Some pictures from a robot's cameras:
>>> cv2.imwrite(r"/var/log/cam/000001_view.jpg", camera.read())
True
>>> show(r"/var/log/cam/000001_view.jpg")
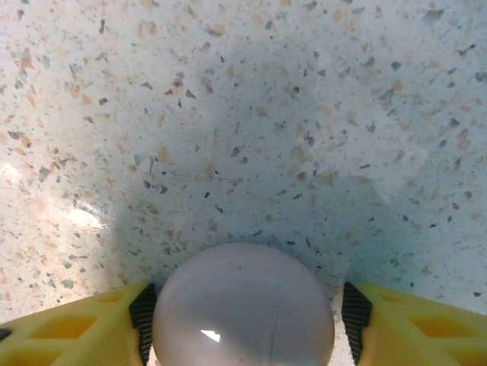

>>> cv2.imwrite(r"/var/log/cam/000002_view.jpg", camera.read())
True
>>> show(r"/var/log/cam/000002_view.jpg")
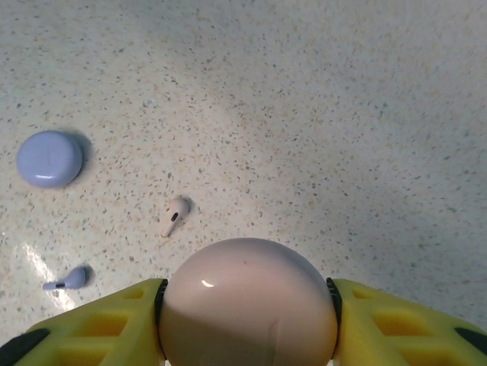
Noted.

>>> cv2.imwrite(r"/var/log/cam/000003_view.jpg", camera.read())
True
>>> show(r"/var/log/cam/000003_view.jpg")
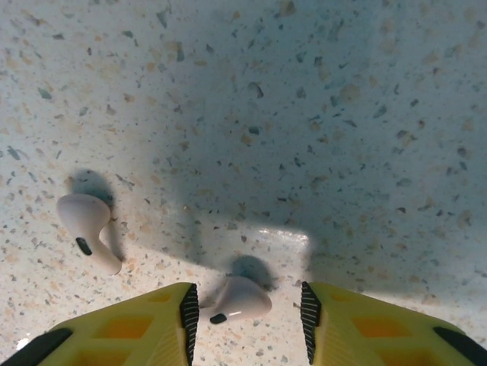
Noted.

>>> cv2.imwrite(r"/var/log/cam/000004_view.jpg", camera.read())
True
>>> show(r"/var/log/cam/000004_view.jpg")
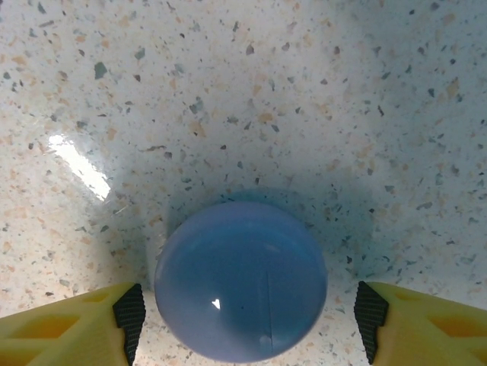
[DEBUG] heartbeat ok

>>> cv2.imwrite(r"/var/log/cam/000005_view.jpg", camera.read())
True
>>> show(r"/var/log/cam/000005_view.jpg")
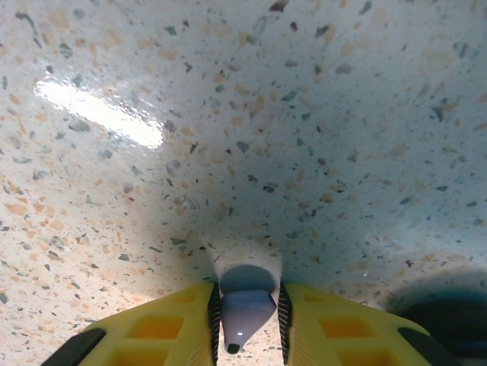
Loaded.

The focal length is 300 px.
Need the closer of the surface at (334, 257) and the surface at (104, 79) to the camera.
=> surface at (104, 79)
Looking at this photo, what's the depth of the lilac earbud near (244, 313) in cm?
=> 8.6
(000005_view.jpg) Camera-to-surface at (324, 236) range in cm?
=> 7.9
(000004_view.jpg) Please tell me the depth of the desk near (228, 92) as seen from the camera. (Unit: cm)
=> 8.2
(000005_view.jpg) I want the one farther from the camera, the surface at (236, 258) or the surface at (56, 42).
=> surface at (236, 258)
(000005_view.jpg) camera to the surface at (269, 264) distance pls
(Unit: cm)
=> 8.5
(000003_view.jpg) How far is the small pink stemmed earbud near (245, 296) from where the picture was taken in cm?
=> 9.3
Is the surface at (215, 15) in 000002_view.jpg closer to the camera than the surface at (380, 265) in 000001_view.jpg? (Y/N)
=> N
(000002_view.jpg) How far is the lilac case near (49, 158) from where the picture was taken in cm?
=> 23.8
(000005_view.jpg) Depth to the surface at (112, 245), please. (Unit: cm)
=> 8.3
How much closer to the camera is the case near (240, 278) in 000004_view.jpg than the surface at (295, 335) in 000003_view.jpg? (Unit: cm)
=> 3.1
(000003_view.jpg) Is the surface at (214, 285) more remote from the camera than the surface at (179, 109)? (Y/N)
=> Y
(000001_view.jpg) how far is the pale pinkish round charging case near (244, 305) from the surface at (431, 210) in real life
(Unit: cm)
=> 5.8
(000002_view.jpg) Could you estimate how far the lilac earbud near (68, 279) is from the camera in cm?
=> 22.2
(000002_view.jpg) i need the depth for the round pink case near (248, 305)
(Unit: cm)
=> 7.1
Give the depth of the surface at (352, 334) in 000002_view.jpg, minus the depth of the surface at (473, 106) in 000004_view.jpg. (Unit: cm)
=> -2.1
